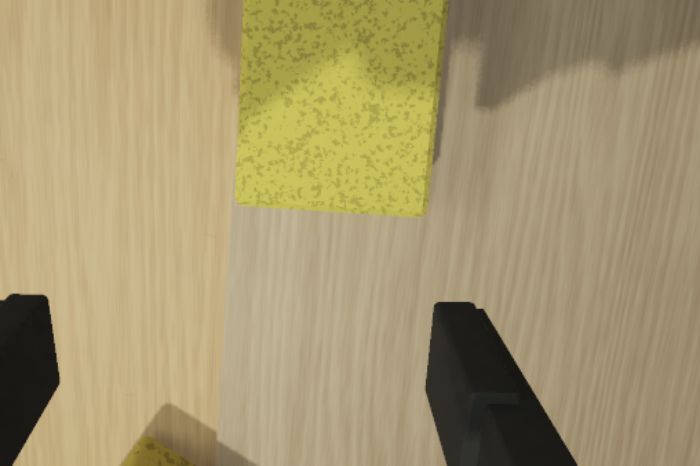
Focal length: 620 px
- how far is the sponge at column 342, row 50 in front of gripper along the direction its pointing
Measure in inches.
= 3.5
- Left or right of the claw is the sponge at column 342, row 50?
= right
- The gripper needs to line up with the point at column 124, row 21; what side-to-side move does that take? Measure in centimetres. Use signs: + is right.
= -5.2
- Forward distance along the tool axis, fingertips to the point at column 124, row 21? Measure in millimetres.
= 129
